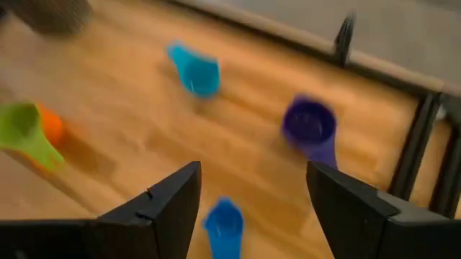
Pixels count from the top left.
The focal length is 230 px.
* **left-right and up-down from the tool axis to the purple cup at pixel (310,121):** right: 4.1in, down: 2.2in
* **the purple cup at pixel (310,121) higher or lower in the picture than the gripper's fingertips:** higher
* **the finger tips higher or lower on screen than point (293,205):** higher
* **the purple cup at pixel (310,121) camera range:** 14.1in
